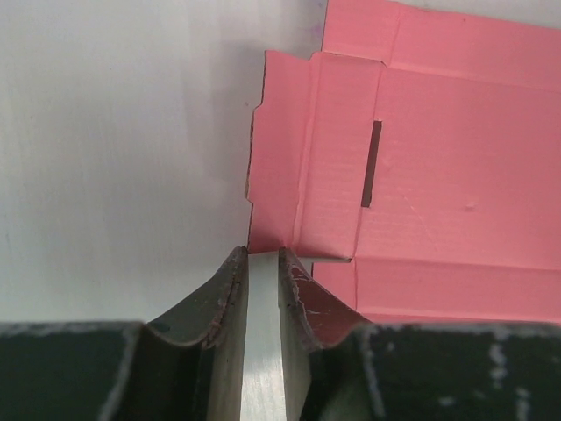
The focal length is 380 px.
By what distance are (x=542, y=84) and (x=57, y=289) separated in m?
0.219

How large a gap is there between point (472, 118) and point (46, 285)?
0.187 metres

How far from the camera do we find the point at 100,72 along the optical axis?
143 mm

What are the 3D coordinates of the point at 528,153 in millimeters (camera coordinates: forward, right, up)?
(170, 110, 25)

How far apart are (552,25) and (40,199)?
0.240 meters

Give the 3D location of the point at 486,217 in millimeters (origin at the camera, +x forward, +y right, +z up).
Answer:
(170, 91, -3)

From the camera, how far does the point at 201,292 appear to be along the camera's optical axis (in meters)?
0.097

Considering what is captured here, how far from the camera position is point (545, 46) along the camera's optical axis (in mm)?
166

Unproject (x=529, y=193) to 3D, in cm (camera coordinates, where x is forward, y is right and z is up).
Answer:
(17.1, 11.1, 0.8)

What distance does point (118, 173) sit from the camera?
144 mm

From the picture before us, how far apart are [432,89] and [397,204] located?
0.167 ft

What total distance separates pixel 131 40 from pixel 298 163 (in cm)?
8.2

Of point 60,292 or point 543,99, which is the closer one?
point 60,292

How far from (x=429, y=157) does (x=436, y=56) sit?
4.2 cm

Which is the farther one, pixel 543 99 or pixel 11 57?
pixel 543 99

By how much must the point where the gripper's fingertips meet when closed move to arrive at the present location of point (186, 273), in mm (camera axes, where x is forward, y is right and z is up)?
(0, -31, -7)

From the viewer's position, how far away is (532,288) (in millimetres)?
172

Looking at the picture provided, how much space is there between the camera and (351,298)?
15.9cm

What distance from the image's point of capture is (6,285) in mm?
136

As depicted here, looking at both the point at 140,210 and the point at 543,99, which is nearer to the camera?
the point at 140,210

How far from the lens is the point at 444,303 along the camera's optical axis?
0.543 ft

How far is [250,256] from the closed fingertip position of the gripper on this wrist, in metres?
0.006

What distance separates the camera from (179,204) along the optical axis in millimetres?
149

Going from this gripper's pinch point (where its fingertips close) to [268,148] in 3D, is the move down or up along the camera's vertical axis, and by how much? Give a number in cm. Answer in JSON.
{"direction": "up", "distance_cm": 4.3}

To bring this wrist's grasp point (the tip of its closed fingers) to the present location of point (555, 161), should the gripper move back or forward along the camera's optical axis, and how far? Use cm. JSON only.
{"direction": "forward", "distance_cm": 2.3}
